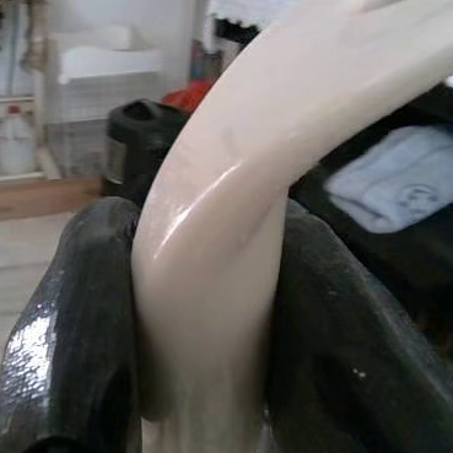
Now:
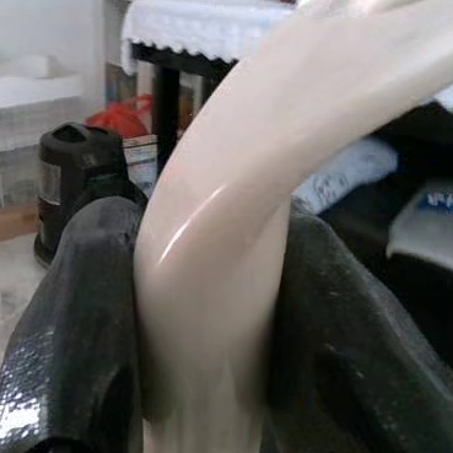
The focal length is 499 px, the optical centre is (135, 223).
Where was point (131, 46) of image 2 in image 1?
[215, 21]
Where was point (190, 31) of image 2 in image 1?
[282, 9]
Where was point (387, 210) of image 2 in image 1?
out of view
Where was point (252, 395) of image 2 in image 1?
on the gripper
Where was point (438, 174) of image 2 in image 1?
out of view
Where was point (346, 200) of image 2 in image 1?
[435, 219]
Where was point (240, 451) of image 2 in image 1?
on the gripper
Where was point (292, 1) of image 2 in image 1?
out of view
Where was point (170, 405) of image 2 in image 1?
on the gripper
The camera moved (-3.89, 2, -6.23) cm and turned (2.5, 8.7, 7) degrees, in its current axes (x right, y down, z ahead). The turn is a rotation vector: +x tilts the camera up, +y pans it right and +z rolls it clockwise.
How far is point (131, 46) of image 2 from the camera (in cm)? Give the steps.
Match in image 1: (215, 21)
Lens distortion: small
With the camera's turn undone = (215, 21) rotated by (-2.5, -8.7, -7) degrees = (115, 44)
Shift in x = 115 - 131 = -16 px
Pixels from centre = 115 - 135 = -20 px
Depth = (focal length * move right - pixels from centre * move ahead) / shift = (499 * (-3.89) - (-20) * (-6.23)) / (-16) = (-1941.11 - 124.6) / (-16) = -2065.71 / (-16) = 129.1 cm
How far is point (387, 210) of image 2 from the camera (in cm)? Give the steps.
Match in image 1: out of view, so can't triangulate
Depth by eye ~ 83.6 cm
